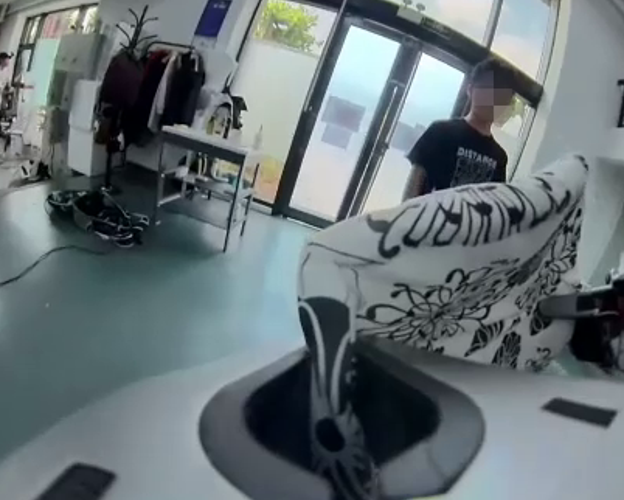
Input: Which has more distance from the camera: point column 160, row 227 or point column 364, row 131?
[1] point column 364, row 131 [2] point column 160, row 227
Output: [1] point column 364, row 131
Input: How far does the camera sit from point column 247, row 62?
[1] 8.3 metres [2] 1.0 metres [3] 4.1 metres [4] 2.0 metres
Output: [4] 2.0 metres
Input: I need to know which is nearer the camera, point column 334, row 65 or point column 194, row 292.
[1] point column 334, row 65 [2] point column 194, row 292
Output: [2] point column 194, row 292
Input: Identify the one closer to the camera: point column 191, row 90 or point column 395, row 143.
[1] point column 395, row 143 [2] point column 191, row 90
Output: [2] point column 191, row 90
